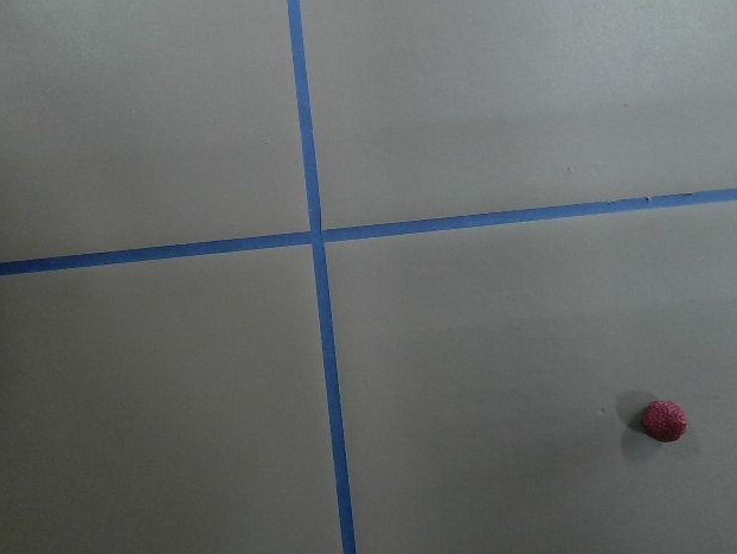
Q1. i need the depth for the surface at 87,32
Measure in inches.
A1. ~17.3in

Q2. i need the depth for the surface at 159,328
Measure in inches.
A2. ~16.7in

Q3. i need the depth for the surface at 679,290
Measure in inches.
A3. ~17.1in

Q4. i need the depth for the surface at 319,409
Measure in inches.
A4. ~16.6in

Q5. i need the depth for the surface at 544,515
Measure in inches.
A5. ~16.5in

